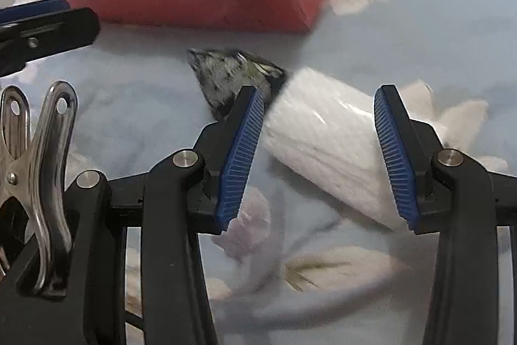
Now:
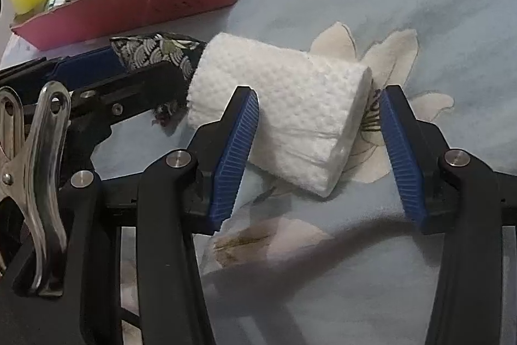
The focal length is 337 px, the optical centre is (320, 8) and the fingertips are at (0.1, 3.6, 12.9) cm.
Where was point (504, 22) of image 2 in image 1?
out of view
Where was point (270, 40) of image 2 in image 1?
[356, 85]
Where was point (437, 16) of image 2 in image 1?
[504, 93]
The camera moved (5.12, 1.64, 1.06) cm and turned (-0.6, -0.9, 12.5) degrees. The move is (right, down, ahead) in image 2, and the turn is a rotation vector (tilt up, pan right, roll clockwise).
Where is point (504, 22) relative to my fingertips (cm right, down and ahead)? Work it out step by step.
Same point in image 1: out of view, so can't triangulate
Estimated depth ≈ 11.9 cm
Right of the camera ≈ 7.3 cm
Down from the camera ≈ 0.6 cm
From the fingertips = (right, down, depth) − fingertips = (7.3, 0.6, 11.9) − (0.1, 3.6, 12.9) = (7.2, -3.0, -1.0) cm
Would the fingertips close on that exact spot? no
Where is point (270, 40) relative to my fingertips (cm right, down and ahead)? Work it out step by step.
Same point in image 1: (356, 85)
Lens distortion: small
Corrected for the turn = (356, 85) rotated by (0.6, 0.9, -12.5) degrees = (377, 71)
Parallax in x = 377 − 270 = 107 px
Pixels from centre = 377 − 320 = 57 px
Depth = (focal length × move right − pixels from centre × move ahead) / parallax = (337 × 5.12 − 57 × 1.06) / 107 = (1725.44 − 60.42) / 107 = 1665.02 / 107 = 15.6 cm
Right of the camera = (x − centre x) × depth / focal length = (270 − 320) × 15.6 / 337 = -2.3 cm
Down from the camera = (y − centre y) × depth / focal length = (40 − 8) × 15.6 / 337 = 1.5 cm
From the fingertips = (right, down, depth) − fingertips = (-2.3, 1.5, 15.6) − (0.1, 3.6, 12.9) = (-2.4, -2.1, 2.7) cm
Would the fingertips close on that exact spot? no
